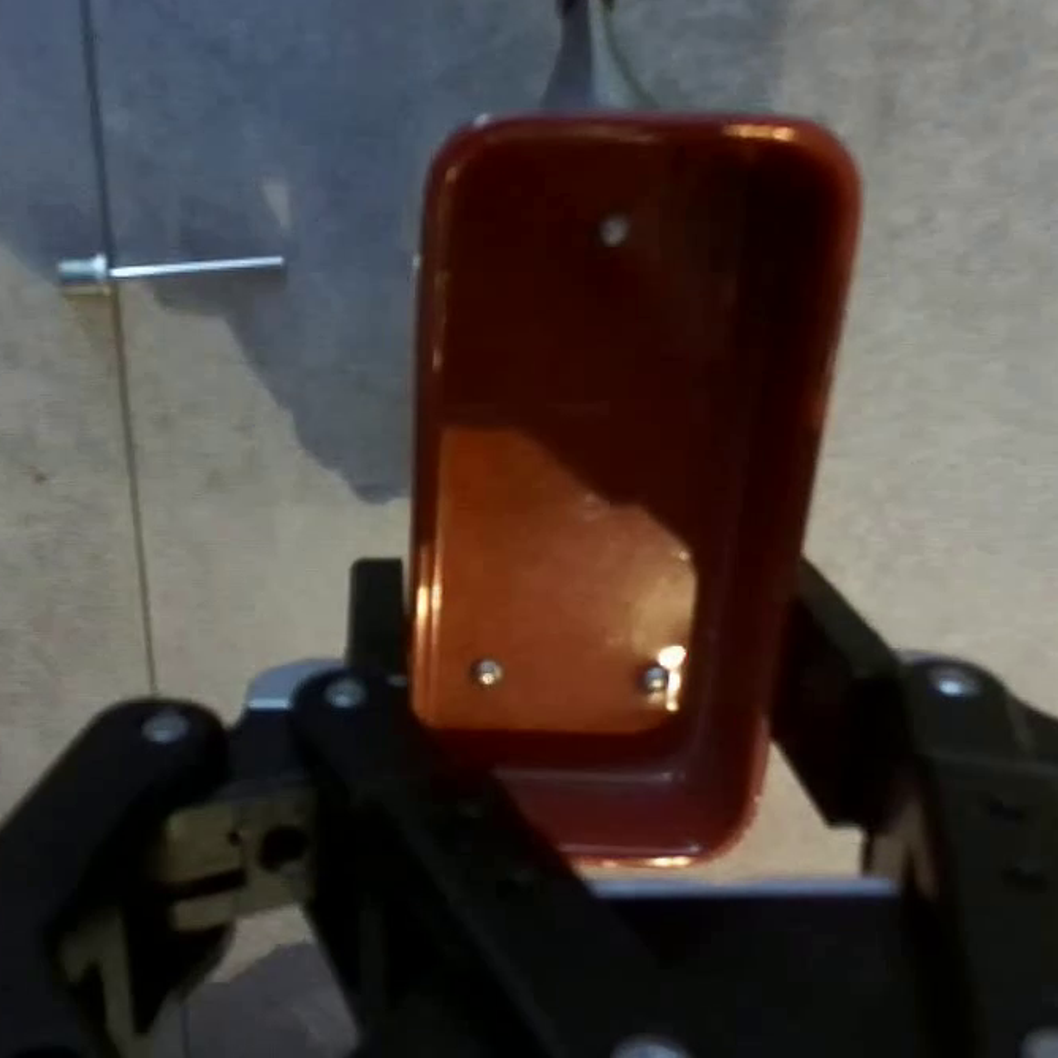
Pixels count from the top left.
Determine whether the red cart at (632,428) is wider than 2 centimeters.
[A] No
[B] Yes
B
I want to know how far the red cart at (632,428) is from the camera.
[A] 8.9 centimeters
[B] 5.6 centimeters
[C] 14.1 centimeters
C
